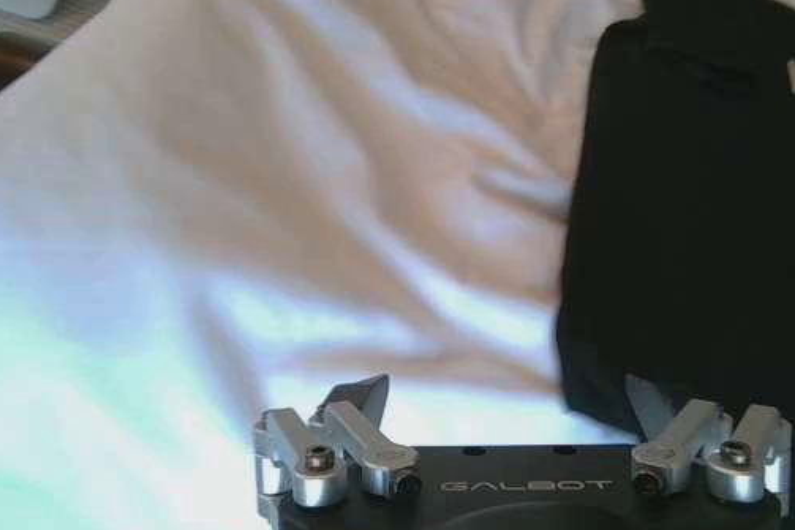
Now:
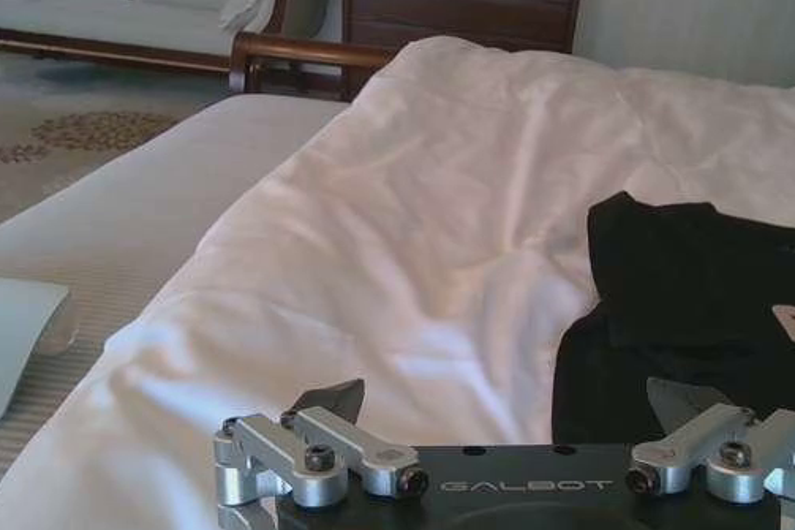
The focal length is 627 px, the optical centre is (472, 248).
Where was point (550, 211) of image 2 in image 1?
out of view
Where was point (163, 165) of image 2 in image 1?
out of view
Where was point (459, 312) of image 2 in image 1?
out of view
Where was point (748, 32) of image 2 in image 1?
out of view
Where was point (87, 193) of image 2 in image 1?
out of view
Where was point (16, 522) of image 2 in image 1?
[144, 14]
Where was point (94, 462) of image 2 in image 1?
out of view
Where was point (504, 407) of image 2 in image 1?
[538, 72]
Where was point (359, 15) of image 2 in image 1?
out of view
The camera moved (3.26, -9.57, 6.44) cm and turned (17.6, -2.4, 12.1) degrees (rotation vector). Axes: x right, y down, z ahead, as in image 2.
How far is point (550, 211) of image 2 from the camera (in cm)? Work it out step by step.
Same point in image 1: out of view, so can't triangulate
Depth ≈ 67.1 cm
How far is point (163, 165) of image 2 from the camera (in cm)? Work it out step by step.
Same point in image 1: out of view, so can't triangulate
Depth ≈ 112.4 cm
